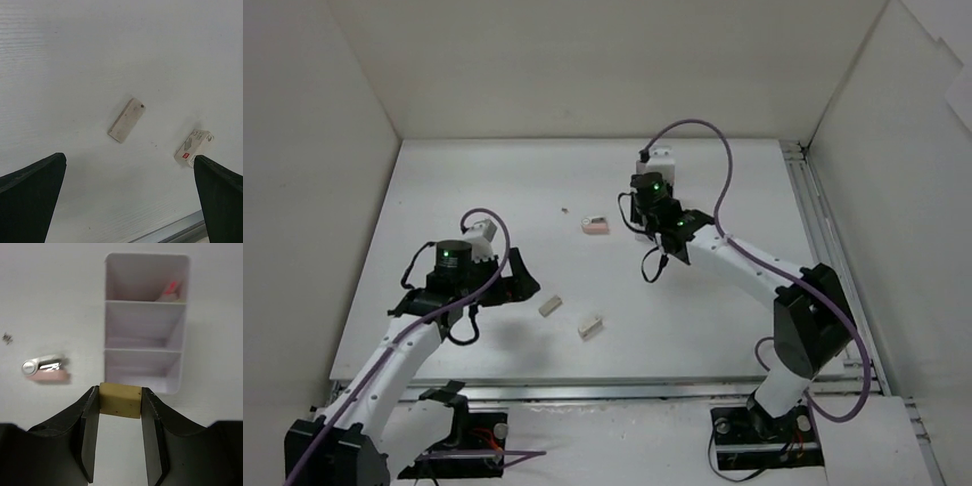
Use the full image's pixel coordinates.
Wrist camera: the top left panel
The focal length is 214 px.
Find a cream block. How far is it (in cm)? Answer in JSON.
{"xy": [127, 119], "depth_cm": 25.1}
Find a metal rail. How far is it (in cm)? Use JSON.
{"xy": [182, 229], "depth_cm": 32.5}
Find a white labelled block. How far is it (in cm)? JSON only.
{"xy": [193, 147], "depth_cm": 28.5}
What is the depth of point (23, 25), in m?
0.203
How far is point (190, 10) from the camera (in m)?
0.285
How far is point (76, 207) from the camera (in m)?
0.245
